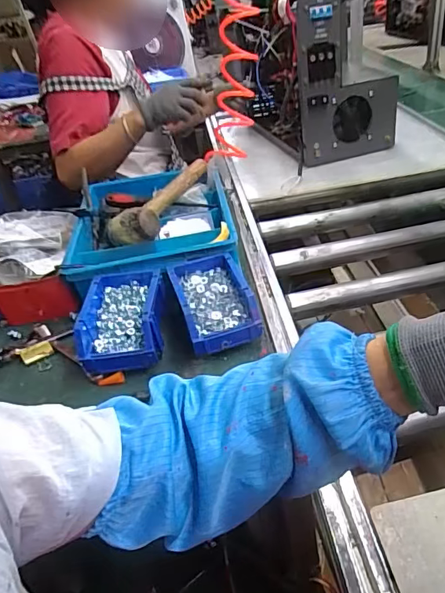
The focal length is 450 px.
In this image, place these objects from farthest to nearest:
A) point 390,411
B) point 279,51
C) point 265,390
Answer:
point 279,51 → point 265,390 → point 390,411

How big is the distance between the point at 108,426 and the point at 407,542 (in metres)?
0.315

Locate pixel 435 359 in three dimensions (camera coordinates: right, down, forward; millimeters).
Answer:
(123, 38, 236)

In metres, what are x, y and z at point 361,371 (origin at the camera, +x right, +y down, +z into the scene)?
(0.089, 0.049, 0.265)

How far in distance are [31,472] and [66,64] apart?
3.952 ft

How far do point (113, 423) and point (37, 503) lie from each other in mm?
63

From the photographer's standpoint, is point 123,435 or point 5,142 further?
point 5,142

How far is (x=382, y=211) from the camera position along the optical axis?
1.067 m

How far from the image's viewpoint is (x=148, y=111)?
3.659ft

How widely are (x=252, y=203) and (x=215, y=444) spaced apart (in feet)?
3.127

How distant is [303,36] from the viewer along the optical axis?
1.174 m

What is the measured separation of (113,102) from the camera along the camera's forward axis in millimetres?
1253

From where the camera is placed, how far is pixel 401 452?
3.057 ft

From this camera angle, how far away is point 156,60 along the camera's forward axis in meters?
2.335

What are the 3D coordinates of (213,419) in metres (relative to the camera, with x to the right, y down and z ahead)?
(-0.002, 0.089, 0.309)

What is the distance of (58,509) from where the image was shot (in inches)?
9.97

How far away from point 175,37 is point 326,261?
185.9cm

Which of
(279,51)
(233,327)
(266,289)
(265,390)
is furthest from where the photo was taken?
(279,51)

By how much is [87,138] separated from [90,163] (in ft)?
0.296

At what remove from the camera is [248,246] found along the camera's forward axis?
96.1cm

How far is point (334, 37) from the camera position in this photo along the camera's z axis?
3.755 feet

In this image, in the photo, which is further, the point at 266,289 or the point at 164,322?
the point at 266,289

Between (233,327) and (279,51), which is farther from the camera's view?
(279,51)
